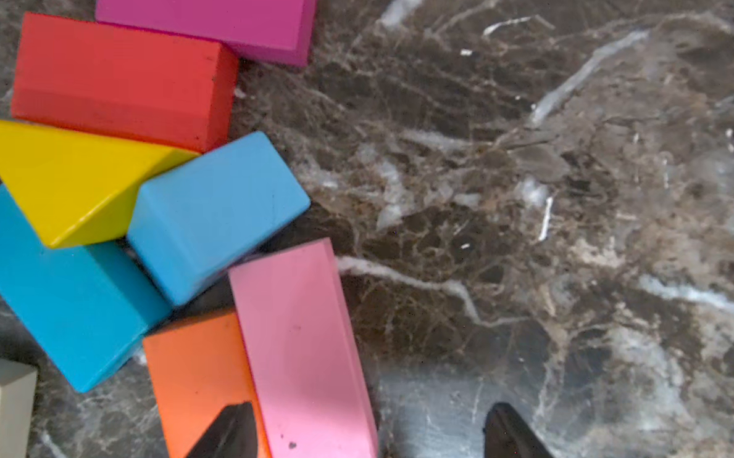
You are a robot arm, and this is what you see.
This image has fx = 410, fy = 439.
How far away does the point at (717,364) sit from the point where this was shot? 5.0 inches
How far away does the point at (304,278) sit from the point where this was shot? 4.6 inches
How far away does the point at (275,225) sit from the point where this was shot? 4.8 inches
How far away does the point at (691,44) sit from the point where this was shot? 4.7 inches
